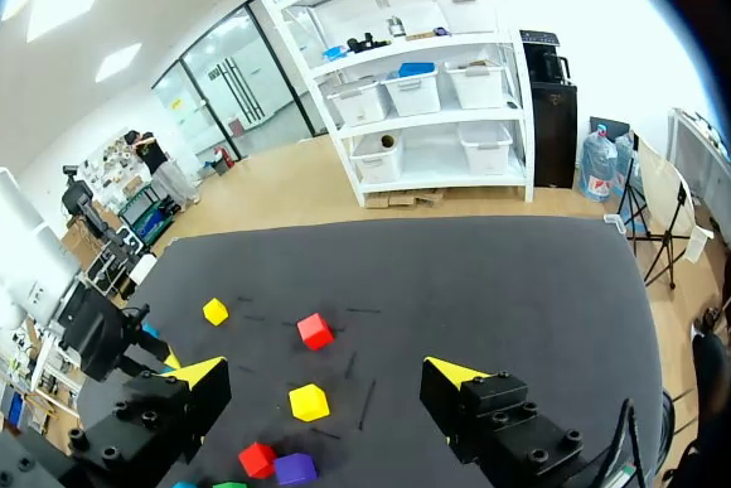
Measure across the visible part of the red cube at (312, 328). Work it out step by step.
Real span ≈ 4.1 cm
Edge pixels: (307, 317), (322, 346)
Span in pixels = √((322 − 307)² + (346 − 317)²) = 33 px
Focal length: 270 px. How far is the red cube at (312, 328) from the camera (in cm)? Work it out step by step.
Depth = focal length × real span / span in pixels = 270 × 4.1 / 33 = 33.5 cm
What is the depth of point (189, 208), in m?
3.685
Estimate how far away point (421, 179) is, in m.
1.482
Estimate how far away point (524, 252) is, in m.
0.294
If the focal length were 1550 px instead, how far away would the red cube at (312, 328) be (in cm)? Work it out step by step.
Depth = focal length × real span / span in pixels = 1550 × 4.1 / 33 = 192.6 cm
